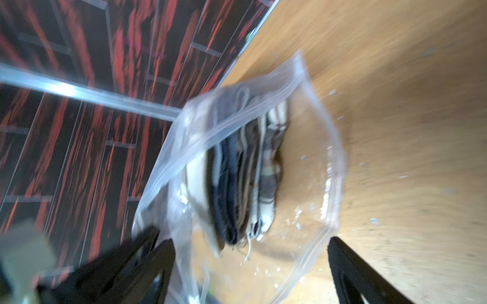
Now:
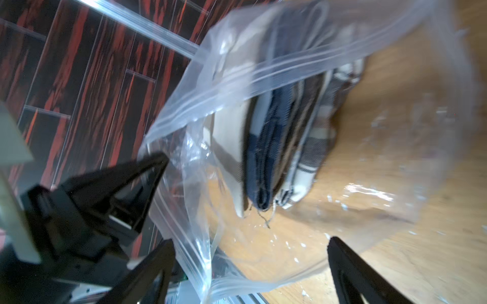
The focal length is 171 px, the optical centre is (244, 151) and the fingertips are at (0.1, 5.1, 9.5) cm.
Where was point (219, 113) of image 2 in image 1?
[189, 170]
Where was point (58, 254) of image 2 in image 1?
out of view
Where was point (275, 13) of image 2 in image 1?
[213, 99]
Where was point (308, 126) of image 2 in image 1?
[258, 167]
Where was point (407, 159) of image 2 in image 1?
[325, 179]
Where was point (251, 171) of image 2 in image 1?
[218, 215]
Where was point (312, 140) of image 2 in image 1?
[264, 177]
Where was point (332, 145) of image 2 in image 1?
[280, 178]
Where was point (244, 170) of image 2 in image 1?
[212, 214]
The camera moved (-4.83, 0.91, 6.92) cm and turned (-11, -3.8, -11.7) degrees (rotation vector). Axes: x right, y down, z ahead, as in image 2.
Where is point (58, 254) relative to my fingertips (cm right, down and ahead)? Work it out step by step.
Match in image 1: out of view, so can't triangulate
Estimated depth: about 11.9 cm
Right of the camera: about -13.0 cm
Down from the camera: about 6.8 cm
Offset = (right, down, depth) - fingertips = (-13.0, 6.8, 11.9) - (0.1, 5.1, 9.5) = (-13.1, 1.7, 2.4) cm
Between the fingers? no
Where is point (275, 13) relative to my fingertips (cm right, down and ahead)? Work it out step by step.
Match in image 1: (213, 99)
Lens distortion: small
Corrected for the turn = (213, 99) rotated by (11, 3.8, 11.7) degrees = (238, 57)
Shift in y = 57 - 13 = 44 px
Pixels from centre = 57 - 151 = -94 px
Depth = (focal length * move down - pixels from centre * move ahead) / shift = (171 * 0.91 - (-94) * 6.92) / 44 = (155.61 - (-650.48)) / 44 = 806.09 / 44 = 18.3 cm
Right of the camera: about 3.3 cm
Down from the camera: about -13.8 cm
Offset = (right, down, depth) - fingertips = (3.3, -13.8, 18.3) - (0.1, 5.1, 9.5) = (3.2, -18.9, 8.8) cm
Between the fingers? no
